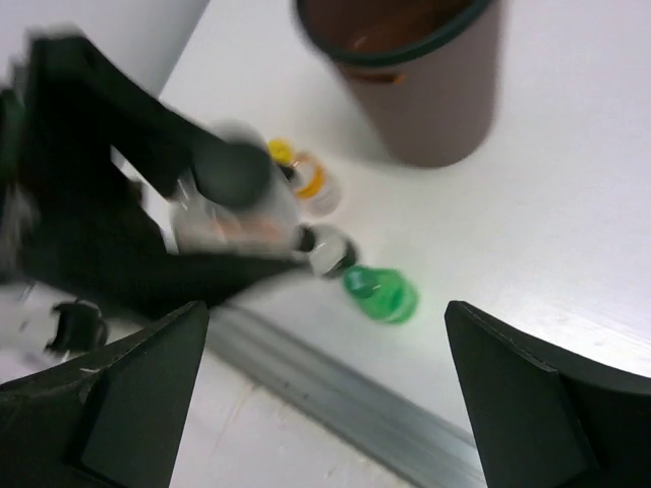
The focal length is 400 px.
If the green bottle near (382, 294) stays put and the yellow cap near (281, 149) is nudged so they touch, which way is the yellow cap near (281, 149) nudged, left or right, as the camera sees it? Right
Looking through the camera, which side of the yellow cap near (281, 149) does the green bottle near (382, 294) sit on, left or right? Right
